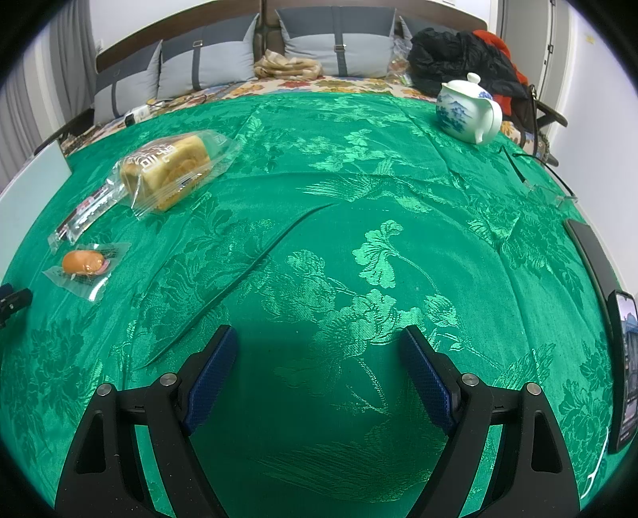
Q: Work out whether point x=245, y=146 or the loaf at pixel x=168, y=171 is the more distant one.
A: point x=245, y=146
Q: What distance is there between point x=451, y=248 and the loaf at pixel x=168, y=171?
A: 221 mm
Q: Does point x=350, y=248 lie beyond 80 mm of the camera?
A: yes
